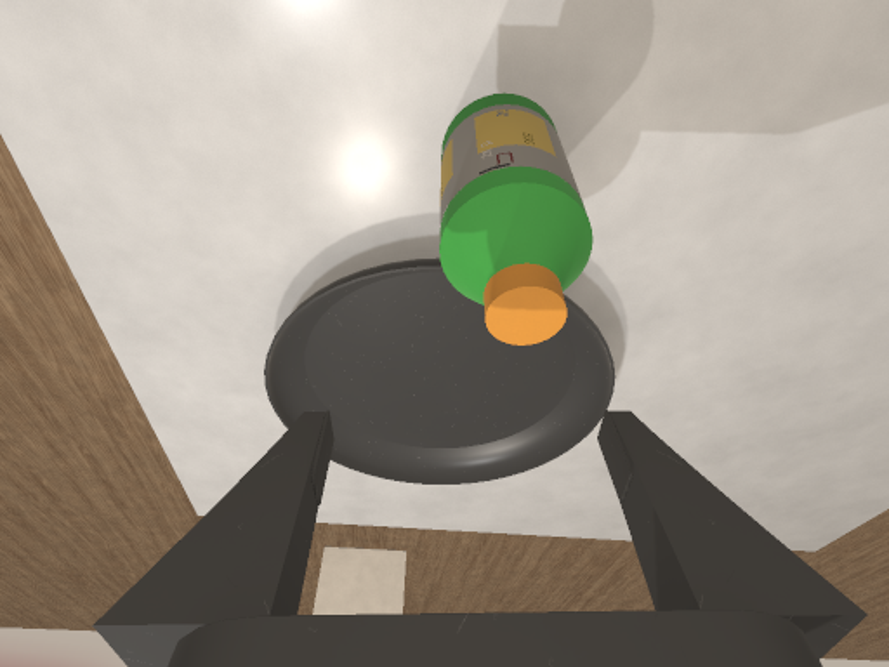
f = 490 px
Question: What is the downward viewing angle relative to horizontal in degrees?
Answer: Approx. 45 deg.

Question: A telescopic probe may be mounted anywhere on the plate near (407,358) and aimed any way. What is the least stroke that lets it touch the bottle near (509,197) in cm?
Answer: Approx. 2 cm.

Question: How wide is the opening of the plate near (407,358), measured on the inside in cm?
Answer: Approx. 26 cm.

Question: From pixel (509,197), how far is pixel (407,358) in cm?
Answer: Approx. 22 cm.

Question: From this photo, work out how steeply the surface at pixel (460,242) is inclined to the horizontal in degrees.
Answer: Approx. 54 deg.

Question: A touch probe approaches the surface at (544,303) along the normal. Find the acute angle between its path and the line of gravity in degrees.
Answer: Approx. 0 deg.

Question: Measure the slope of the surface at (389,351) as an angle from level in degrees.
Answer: Approx. 0 deg.

